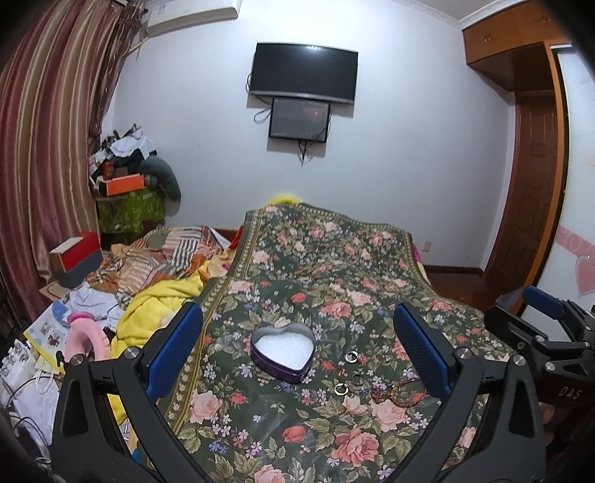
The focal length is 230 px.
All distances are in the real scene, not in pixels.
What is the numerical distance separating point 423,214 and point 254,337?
1794 millimetres

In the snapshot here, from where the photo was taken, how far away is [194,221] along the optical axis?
1709mm

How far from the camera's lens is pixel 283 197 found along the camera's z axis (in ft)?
5.34

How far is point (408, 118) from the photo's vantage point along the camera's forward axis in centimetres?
140.0

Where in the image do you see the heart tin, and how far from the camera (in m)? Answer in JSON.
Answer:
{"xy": [283, 350], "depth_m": 0.307}

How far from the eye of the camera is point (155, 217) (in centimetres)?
148.0

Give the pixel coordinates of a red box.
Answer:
(76, 256)

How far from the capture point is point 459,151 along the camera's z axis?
4.806ft

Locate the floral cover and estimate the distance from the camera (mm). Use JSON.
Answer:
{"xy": [320, 260], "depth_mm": 754}

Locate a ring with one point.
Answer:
[351,357]

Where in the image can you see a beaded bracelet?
[403, 390]

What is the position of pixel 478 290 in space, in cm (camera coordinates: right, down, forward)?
(170.7, 48.3, 164.1)

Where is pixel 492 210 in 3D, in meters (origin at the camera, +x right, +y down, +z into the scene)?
(1.916, -0.285, 1.647)

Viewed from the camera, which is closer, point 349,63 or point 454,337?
point 454,337

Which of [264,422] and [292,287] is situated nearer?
[264,422]

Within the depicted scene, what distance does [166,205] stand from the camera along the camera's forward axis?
1.65 metres

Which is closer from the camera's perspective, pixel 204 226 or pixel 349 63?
pixel 204 226

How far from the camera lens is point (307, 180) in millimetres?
1602

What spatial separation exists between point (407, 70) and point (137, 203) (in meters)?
2.18

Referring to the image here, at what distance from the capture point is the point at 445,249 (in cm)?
180.9

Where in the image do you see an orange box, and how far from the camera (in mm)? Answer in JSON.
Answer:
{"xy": [124, 184], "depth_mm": 1116}

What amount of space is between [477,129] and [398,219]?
3.846 ft

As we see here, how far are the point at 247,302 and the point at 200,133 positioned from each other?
1.51 metres
